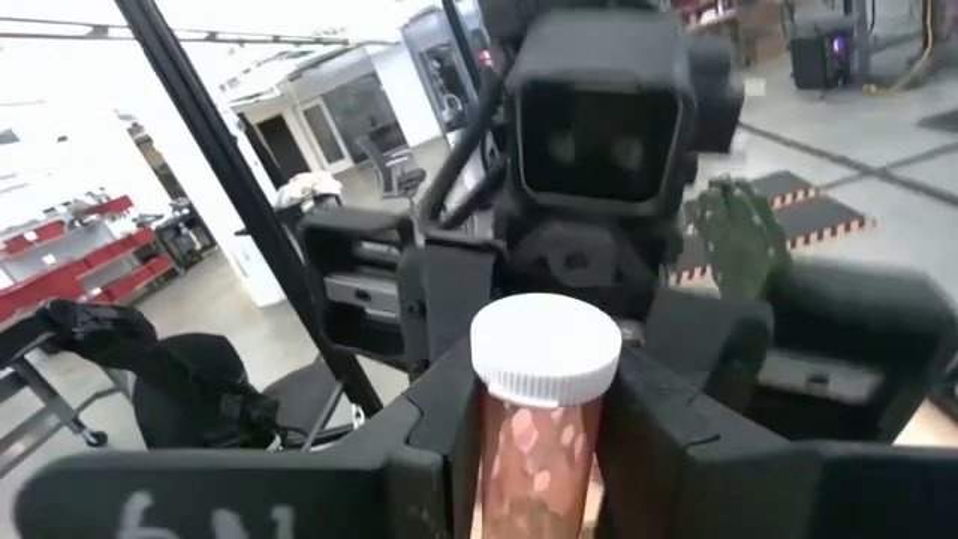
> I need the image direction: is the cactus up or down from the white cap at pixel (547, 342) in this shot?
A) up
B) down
A
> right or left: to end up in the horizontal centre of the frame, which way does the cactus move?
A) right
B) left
B
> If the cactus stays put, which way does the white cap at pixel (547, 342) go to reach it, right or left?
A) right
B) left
A
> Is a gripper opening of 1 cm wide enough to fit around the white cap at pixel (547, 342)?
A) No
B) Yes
A
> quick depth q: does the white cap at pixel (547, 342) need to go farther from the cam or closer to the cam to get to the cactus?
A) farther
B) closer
A
